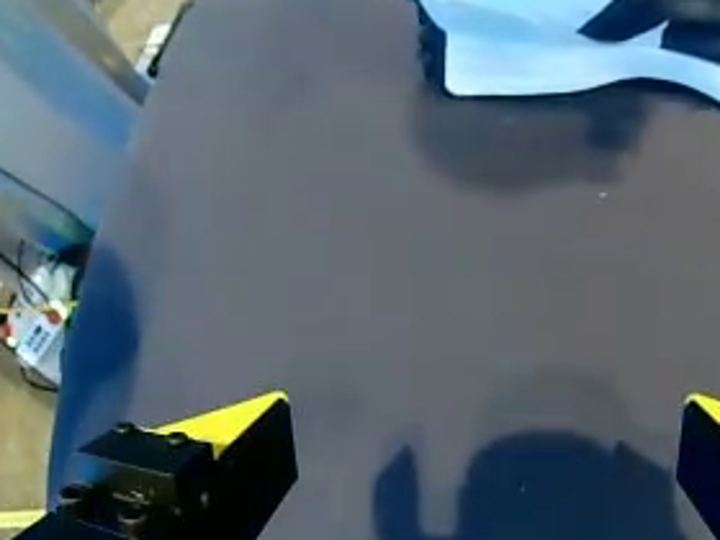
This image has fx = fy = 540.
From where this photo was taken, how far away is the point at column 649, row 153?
22.5 cm.

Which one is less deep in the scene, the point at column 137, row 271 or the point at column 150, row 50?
The point at column 137, row 271.

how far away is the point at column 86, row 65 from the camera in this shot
57.7 cm.

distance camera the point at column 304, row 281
27.0 cm.

